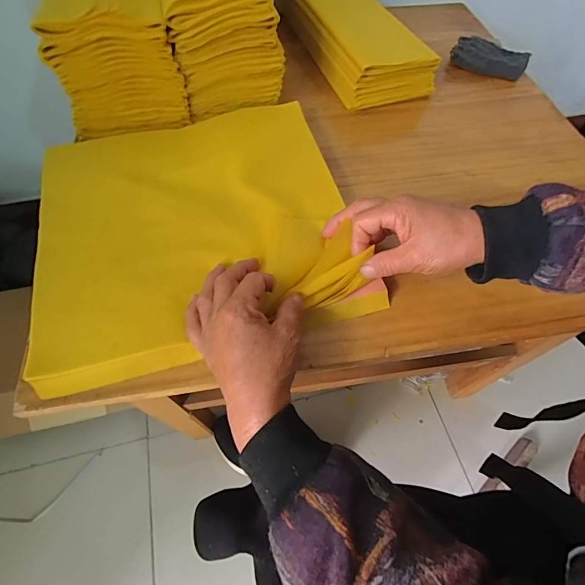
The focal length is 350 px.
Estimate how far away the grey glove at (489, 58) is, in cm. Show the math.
Opposite edges: (452, 48), (525, 71)
Actual size ≈ 11.8 cm
Size in pixels = √((525 − 452)² + (71 − 48)²) = 77 px
Depth = focal length × actual size / size in pixels = 350 × 11.8 / 77 = 53.6 cm
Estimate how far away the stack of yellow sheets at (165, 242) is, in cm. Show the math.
Opposite edges: (23, 380), (383, 284)
Actual size ≈ 40.0 cm
Size in pixels = √((383 − 23)² + (380 − 284)²) = 373 px
Depth = focal length × actual size / size in pixels = 350 × 40.0 / 373 = 37.5 cm
